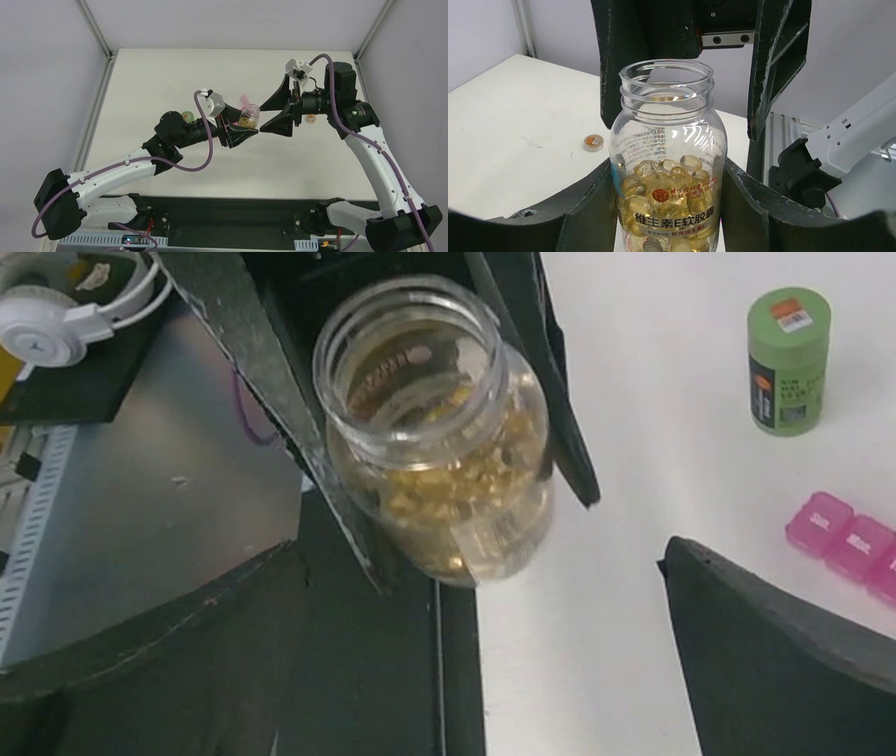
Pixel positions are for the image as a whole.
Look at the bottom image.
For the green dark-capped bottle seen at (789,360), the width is 1.8 inches.
